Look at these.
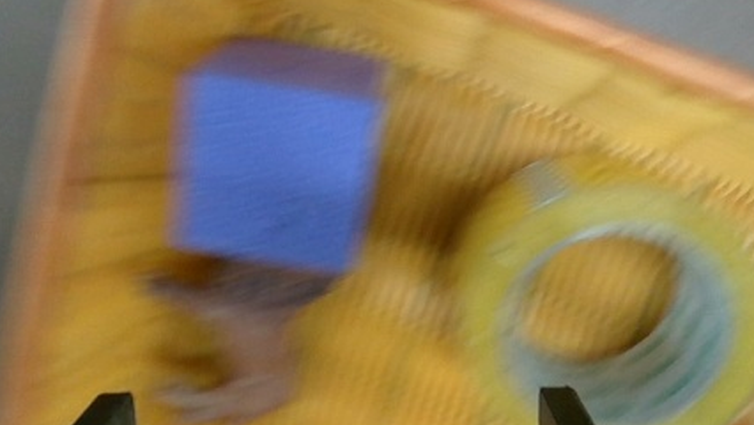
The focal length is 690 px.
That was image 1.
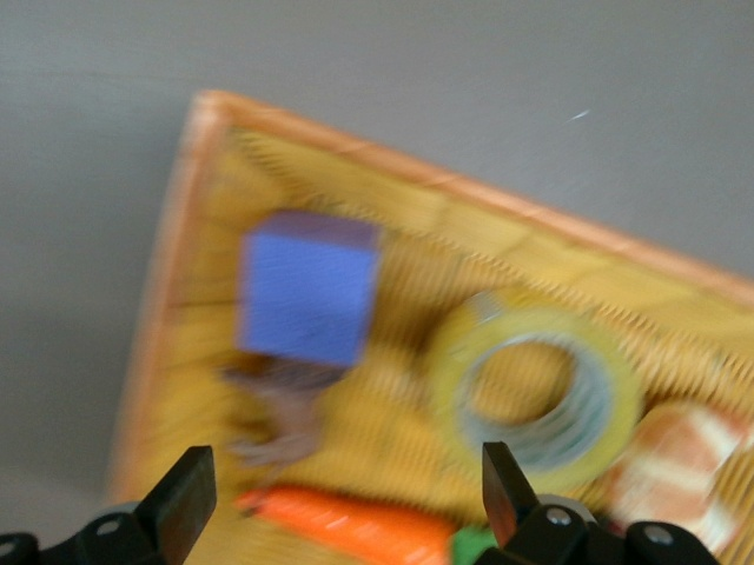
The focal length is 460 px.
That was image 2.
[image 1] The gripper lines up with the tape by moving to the right.
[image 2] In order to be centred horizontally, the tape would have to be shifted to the left.
